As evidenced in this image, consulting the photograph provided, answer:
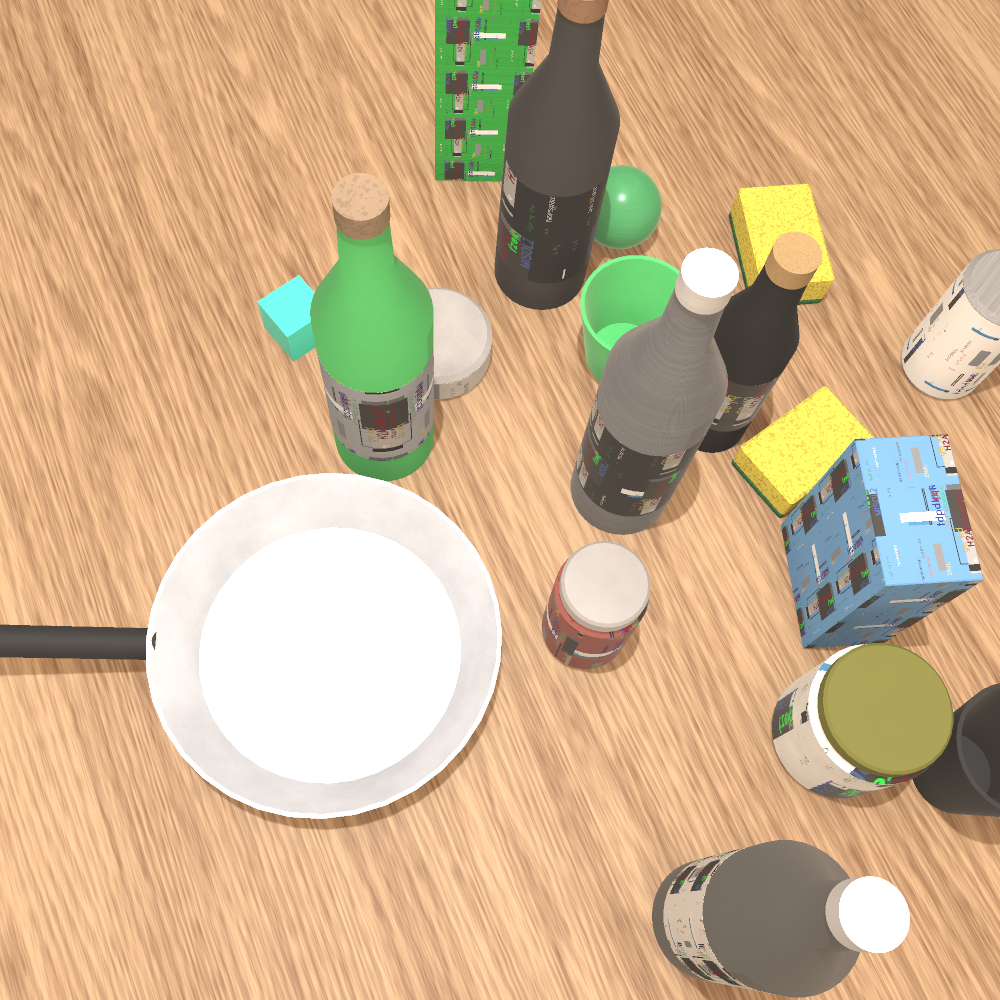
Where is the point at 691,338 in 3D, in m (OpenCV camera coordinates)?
(0.105, -0.088, 0.604)

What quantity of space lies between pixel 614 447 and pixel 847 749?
9.28 inches

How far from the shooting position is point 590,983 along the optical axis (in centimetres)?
72.3

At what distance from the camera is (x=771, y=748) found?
0.785m

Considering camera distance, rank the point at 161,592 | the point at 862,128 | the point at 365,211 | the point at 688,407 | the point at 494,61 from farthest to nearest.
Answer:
the point at 862,128
the point at 494,61
the point at 161,592
the point at 688,407
the point at 365,211

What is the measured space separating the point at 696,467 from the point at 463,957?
1.295ft

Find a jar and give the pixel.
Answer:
[862, 721]

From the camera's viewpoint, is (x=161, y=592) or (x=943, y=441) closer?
(x=943, y=441)

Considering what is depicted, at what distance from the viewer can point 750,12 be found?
3.385 ft

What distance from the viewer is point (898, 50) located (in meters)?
1.025

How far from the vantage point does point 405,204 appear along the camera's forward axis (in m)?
0.934

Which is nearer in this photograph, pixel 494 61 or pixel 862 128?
pixel 494 61

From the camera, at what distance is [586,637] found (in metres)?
0.712

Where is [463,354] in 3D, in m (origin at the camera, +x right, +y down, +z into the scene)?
(-0.028, -0.111, 0.845)

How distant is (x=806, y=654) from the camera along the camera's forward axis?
81.1cm

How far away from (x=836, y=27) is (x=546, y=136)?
46.8cm

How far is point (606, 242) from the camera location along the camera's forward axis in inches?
35.35

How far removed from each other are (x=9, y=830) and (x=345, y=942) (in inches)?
9.33
